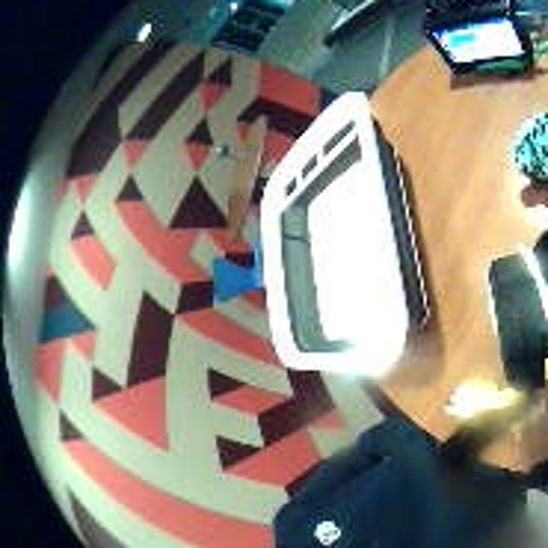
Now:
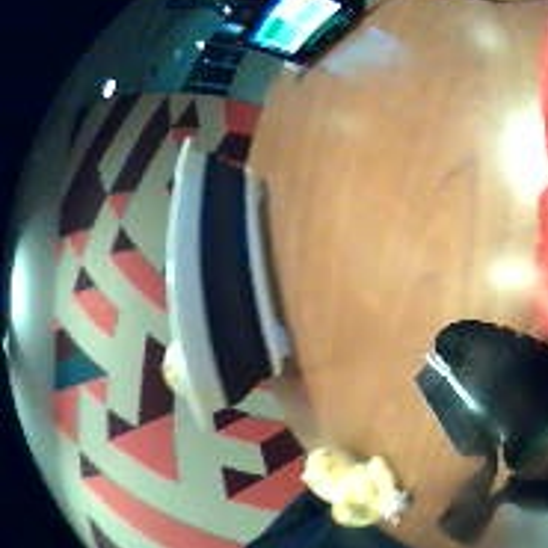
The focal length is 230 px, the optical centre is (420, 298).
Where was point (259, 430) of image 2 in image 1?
[258, 401]
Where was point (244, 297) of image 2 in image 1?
[408, 255]
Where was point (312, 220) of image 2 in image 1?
[496, 209]
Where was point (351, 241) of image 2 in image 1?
[541, 233]
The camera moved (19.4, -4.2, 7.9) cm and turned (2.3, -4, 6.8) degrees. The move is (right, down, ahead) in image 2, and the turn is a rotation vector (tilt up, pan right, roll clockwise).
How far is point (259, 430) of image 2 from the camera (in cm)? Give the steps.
Match in image 1: (258, 401)
Lens distortion: too large to triangulate
Estimated depth ≈ 123.1 cm
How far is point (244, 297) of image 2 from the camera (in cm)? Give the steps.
Match in image 1: (408, 255)
Lens distortion: too large to triangulate
Estimated depth ≈ 21.5 cm
